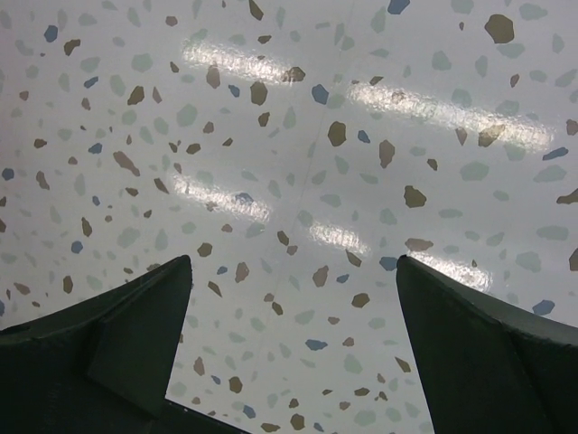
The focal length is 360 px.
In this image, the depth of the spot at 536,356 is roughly six centimetres.
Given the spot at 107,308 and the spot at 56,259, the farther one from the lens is the spot at 56,259.
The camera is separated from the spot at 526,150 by twenty-five centimetres.
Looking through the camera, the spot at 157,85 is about thirty centimetres away.
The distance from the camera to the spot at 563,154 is twenty-five centimetres.
